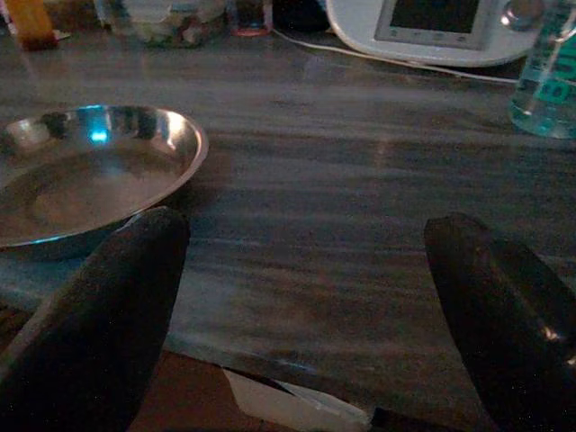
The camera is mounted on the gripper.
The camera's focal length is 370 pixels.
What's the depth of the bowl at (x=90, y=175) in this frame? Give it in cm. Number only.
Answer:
23
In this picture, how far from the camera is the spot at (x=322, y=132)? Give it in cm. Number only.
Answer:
29
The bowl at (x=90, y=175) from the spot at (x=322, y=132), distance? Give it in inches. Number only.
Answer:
7
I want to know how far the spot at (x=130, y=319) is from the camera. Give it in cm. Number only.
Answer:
7
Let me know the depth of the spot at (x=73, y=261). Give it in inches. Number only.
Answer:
7
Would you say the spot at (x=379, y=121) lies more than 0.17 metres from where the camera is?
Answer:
Yes.
